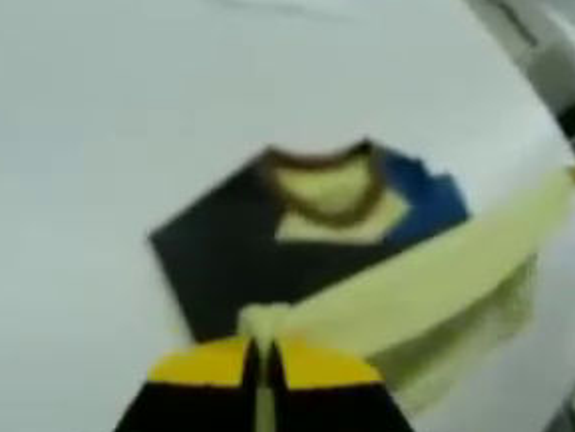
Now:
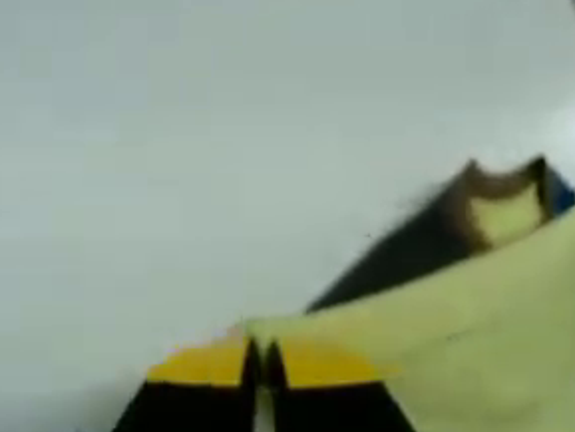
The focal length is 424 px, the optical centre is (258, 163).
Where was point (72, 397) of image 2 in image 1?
[31, 265]
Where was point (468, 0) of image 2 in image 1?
[305, 40]
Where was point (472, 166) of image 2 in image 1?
[273, 150]
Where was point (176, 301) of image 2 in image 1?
[78, 224]
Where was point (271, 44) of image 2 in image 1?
[129, 104]
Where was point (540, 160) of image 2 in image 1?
[364, 141]
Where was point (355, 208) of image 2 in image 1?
[179, 180]
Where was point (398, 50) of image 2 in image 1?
[222, 90]
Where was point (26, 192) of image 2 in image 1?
[11, 182]
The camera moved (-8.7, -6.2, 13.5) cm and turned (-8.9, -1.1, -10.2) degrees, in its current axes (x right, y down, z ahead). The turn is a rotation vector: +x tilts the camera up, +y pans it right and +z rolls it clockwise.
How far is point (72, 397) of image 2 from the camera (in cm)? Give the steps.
In image 1: (31, 265)
Lens distortion: too large to triangulate
Depth by eye ≈ 9.4 cm
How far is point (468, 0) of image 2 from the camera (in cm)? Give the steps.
In image 1: (305, 40)
Lens distortion: too large to triangulate
Depth by eye ≈ 31.3 cm
